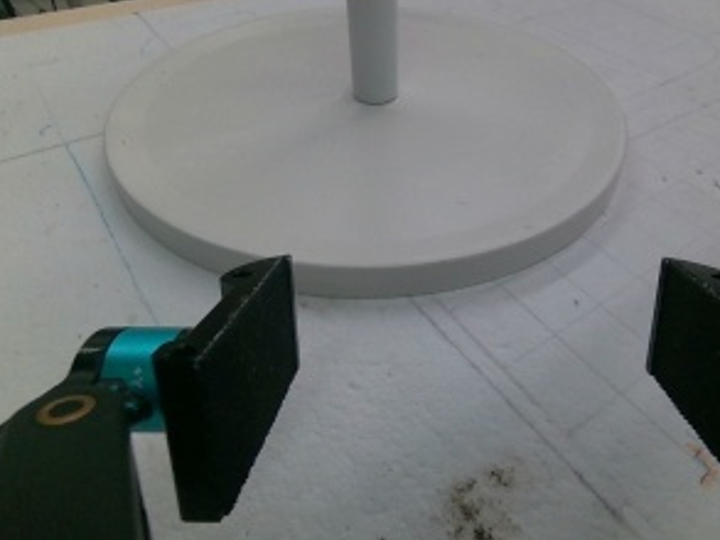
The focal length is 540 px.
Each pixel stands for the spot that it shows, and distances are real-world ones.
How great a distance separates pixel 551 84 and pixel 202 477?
230 mm

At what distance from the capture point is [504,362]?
14.2 cm

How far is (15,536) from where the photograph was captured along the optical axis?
0.047m

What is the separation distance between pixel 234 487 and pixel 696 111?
0.894ft

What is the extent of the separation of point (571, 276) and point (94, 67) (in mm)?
260

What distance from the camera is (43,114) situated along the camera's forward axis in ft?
0.832

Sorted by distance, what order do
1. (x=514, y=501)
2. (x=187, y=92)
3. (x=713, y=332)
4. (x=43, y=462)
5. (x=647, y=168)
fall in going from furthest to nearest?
(x=187, y=92) → (x=647, y=168) → (x=514, y=501) → (x=713, y=332) → (x=43, y=462)

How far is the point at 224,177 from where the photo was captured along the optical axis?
0.194 m

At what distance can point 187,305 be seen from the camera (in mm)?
164

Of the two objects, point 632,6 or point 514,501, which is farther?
point 632,6

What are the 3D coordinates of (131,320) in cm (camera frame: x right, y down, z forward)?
(-6.4, 1.4, 16.0)

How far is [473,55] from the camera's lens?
263mm

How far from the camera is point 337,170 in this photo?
19.4 cm

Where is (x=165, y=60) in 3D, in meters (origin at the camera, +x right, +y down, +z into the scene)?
(-0.092, -0.101, 0.266)

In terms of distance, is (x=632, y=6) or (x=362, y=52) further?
(x=632, y=6)

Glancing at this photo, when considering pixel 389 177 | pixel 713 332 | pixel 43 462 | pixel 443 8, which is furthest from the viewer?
pixel 443 8

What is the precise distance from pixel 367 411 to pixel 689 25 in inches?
14.54

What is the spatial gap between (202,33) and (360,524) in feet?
0.978

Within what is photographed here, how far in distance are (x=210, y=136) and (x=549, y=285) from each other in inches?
5.51

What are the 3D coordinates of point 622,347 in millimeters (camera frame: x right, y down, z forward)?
(74, 22, 143)

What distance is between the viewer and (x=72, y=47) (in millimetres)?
308

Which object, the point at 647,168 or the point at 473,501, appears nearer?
the point at 473,501

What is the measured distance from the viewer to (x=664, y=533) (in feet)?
0.350
